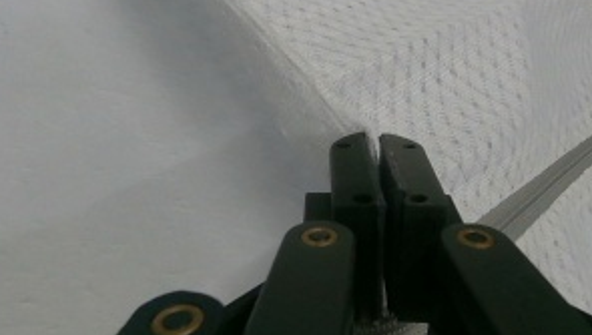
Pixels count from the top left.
Q1. Is the distance from the camera to point [364, 211] greater than the distance to point [115, 173]? (Y/N)
A1. N

Q2. Is it the case that point [514, 207] lies farther from the camera than point [291, 81]? (Y/N)
A2. Y

Q3. Can you tell how far point [450, 321] is from the camera?
A3. 0.07 m

Q4. I'd like the distance from the camera to point [83, 201].
A4. 0.12 m

Q5. How far does point [432, 127] lie from the point of view of this shot?
A5. 0.16 m

Q6. Point [115, 173] is how far from point [364, 211]?
A6. 0.07 m

Q7. distance from point [514, 207] to point [450, 321]?
A7. 0.10 m

Q8. distance from point [291, 81] to point [83, 201]?
A8. 0.06 m

